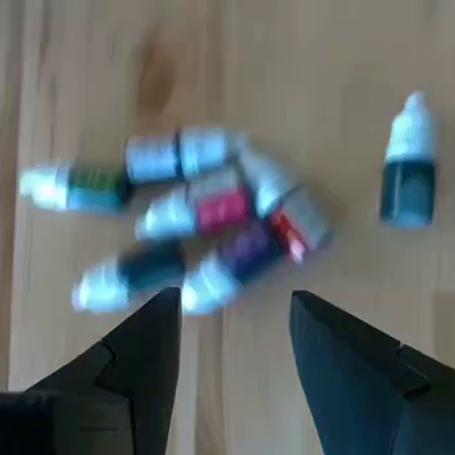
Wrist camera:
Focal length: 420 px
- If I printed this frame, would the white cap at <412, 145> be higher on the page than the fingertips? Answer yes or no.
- yes
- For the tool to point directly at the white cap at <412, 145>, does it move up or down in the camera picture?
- up
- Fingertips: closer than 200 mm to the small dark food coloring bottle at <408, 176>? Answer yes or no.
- yes
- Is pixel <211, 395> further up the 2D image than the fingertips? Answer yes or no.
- no
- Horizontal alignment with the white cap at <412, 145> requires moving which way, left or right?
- right
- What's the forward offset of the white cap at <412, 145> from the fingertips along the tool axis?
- 65 mm
